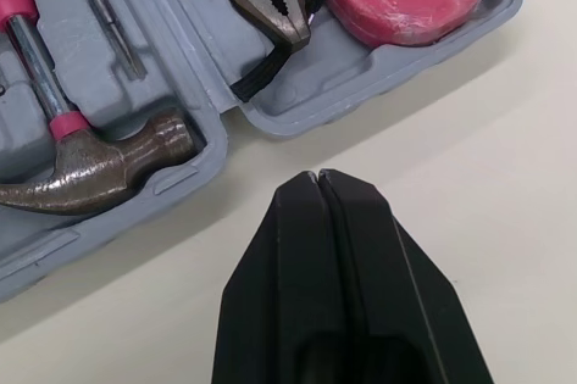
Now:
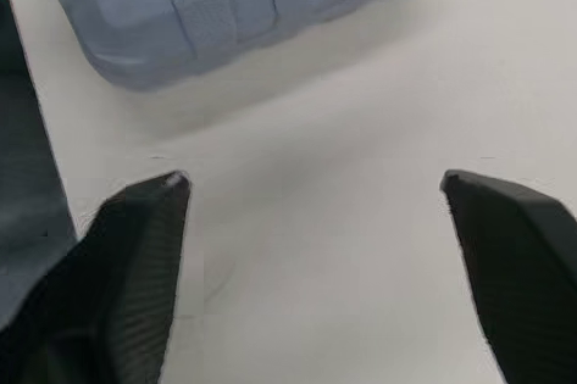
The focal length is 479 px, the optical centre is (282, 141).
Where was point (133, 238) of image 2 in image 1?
on the gripper
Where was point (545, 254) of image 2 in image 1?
on the gripper
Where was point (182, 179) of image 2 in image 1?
on the gripper
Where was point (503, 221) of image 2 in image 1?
on the gripper
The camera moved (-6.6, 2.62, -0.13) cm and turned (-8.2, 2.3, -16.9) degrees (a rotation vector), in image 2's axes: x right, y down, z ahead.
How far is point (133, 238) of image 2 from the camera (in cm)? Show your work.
Match in image 1: it moves with the camera, so can't triangulate
Estimated depth ~ 6.8 cm
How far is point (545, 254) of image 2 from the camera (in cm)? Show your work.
Match in image 1: it moves with the camera, so can't triangulate
Estimated depth ~ 6.6 cm
